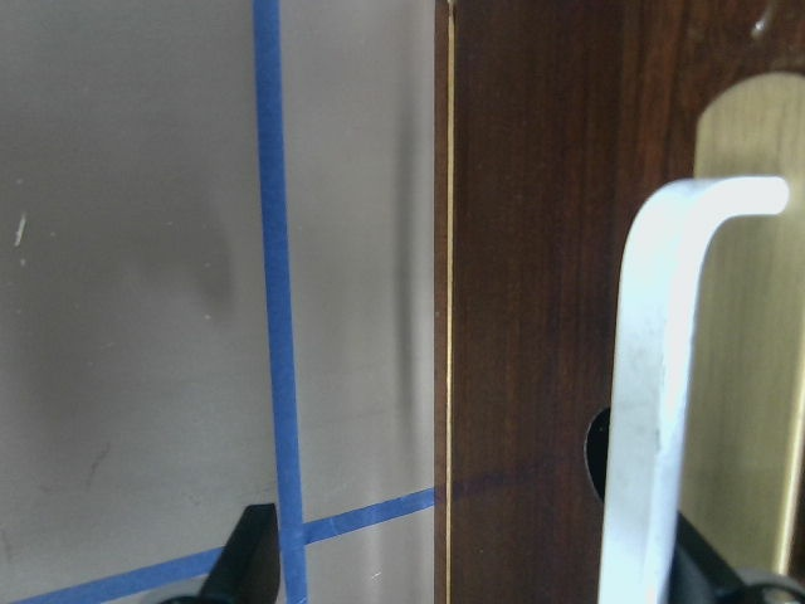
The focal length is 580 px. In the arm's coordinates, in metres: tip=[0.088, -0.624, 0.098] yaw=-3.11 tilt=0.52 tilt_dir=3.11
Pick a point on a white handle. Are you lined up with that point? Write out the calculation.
White handle: pixel (674, 227)
Spot straight below the gripper: (317, 411)
Error right in the image ≈ 0.018 m
Error up in the image ≈ 0.077 m
Image right, in the arm's axes = (cos(yaw), sin(yaw)) = (cos(-3.11), sin(-3.11)) = (-1.000, -0.032)
Image up, in the arm's axes = (-sin(yaw), cos(yaw)) = (0.032, -1.000)
Move = error right * image right + error up * image up = 0.018 * (-1.000, -0.032) + 0.077 * (0.032, -1.000) = (-0.016, -0.078) m
Target = tip + move = (0.088, -0.624) + (-0.016, -0.078) = (0.072, -0.702) m
Length of the move = sqrt((-0.016)^2 + (-0.078)^2) = 0.080 m
Lined up (within 0.02 m)? 0.080 >= 0.02, so no
